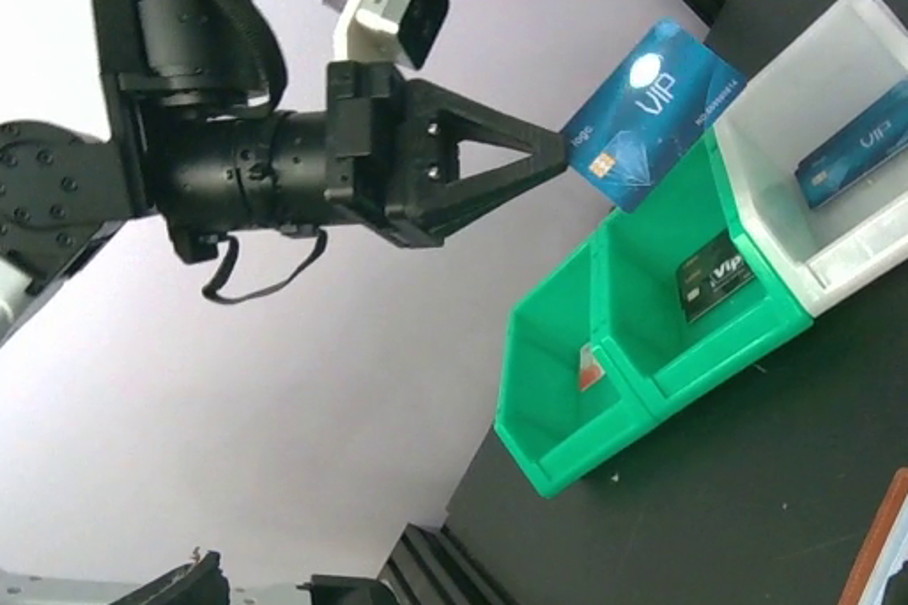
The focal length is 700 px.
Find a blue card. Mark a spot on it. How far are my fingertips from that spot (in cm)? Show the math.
Where the fingertips would meet: at (558, 598), depth ≈ 9.6 cm
Blue card: at (669, 91), depth ≈ 32.7 cm
Forward = object depth − fingertip depth = 32.7 − 9.6 = 23.1 cm
Right of the fingertips ≈ 6.0 cm
Down from the fingertips ≈ -15.9 cm
Total distance = √(forward² + right² + down²) = √(23.1² + 6.0² + (-15.9)²) = 28.7 cm
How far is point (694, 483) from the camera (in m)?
0.446
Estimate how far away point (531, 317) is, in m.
0.622
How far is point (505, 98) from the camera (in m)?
0.778
